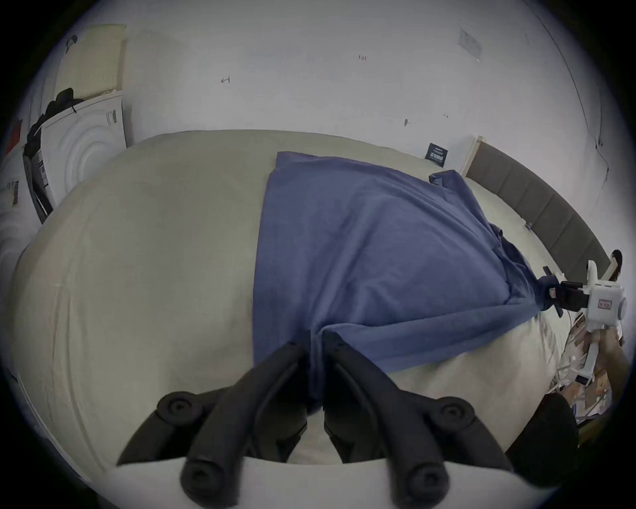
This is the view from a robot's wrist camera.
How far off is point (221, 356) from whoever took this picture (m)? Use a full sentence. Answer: Seen from the camera, point (221, 356) lies at a depth of 0.120 metres.
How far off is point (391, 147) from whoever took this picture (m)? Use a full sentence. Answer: Seen from the camera, point (391, 147) lies at a depth of 0.940 metres.
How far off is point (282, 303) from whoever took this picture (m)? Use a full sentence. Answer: Seen from the camera, point (282, 303) lies at a depth of 0.161 metres.
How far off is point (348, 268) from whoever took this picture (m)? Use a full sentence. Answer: Seen from the camera, point (348, 268) lies at a depth of 0.195 metres.
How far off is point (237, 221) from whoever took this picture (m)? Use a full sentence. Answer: Seen from the camera, point (237, 221) lies at a depth of 0.229 metres.
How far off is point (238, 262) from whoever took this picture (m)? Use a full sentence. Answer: Seen from the camera, point (238, 262) lies at a depth of 0.184 metres.
